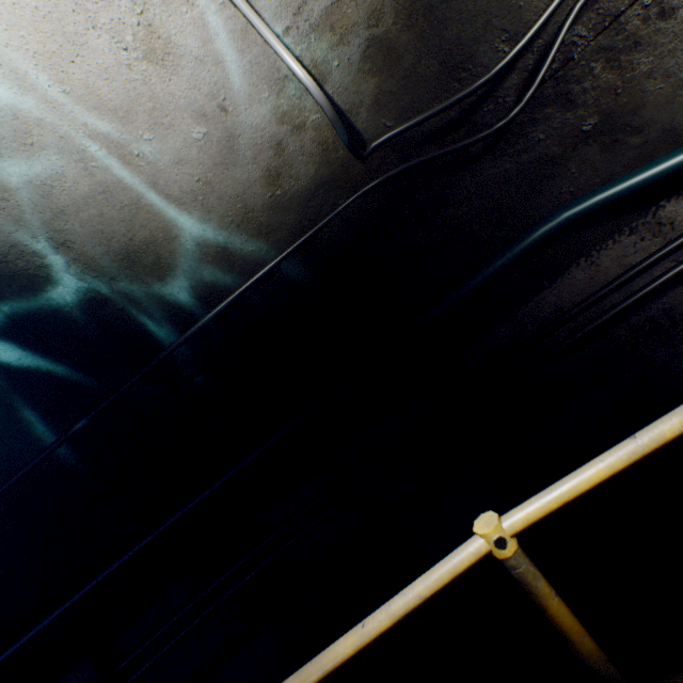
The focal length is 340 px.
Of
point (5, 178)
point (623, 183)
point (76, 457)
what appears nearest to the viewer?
point (5, 178)

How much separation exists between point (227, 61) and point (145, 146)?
555 millimetres

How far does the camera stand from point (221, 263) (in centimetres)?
198

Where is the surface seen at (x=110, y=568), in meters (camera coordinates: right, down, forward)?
(-1.33, 1.31, 1.97)

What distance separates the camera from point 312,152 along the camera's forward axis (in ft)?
6.09

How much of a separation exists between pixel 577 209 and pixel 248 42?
1823mm

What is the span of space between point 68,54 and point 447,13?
5.60ft

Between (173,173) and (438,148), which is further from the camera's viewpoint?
(438,148)

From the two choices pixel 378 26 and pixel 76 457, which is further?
pixel 76 457

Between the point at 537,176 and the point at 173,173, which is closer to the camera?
the point at 173,173

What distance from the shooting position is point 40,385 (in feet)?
6.36

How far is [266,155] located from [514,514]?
1.92m

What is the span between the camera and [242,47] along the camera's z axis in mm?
1568

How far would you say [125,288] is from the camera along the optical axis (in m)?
1.91

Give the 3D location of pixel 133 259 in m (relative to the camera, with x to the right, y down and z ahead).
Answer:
(-1.13, -0.45, 1.86)

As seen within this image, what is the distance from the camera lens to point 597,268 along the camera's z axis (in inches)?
76.6

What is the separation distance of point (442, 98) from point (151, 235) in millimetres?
1722

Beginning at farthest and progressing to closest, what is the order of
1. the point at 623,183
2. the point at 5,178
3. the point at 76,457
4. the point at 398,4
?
the point at 76,457, the point at 623,183, the point at 398,4, the point at 5,178

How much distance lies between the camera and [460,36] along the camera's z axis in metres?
1.72

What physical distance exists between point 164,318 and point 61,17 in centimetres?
132

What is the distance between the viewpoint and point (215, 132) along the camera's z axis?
1725 mm

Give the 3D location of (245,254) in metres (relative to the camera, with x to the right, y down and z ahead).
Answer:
(-0.56, -0.51, 2.00)

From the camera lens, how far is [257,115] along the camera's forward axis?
5.67 feet
